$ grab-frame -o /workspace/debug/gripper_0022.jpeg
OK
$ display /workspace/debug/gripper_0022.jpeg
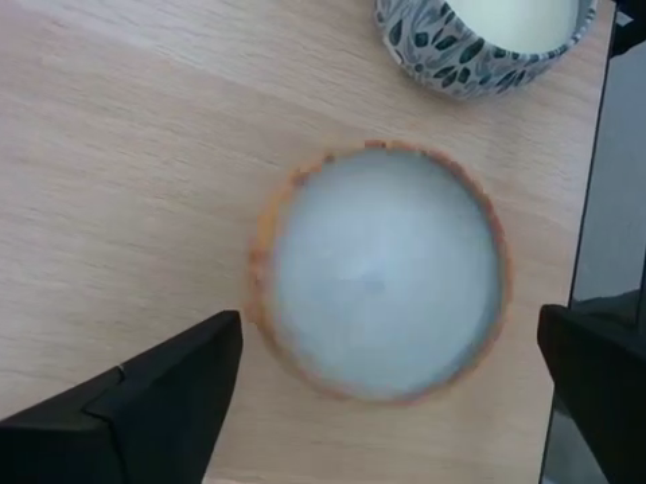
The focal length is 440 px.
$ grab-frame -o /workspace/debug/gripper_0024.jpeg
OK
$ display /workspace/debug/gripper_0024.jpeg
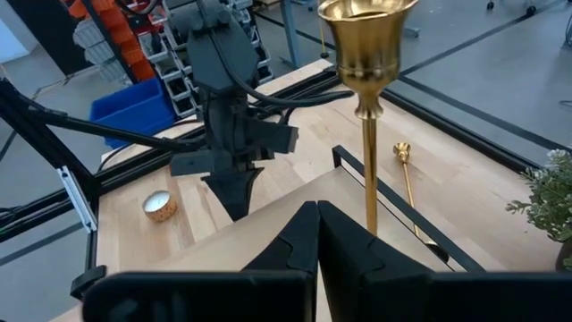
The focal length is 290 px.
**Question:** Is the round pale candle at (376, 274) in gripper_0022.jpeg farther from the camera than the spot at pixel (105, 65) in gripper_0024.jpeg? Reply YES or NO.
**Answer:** NO.

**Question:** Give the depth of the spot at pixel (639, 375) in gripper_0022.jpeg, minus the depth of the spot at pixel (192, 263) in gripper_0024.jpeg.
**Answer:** -0.248m.

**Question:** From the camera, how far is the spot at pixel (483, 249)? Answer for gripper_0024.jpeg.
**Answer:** About 0.406m.

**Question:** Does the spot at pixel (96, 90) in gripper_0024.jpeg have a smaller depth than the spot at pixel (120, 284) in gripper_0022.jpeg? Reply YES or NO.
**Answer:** NO.

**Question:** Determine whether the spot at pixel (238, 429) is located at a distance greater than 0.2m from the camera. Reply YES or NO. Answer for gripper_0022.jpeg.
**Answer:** NO.

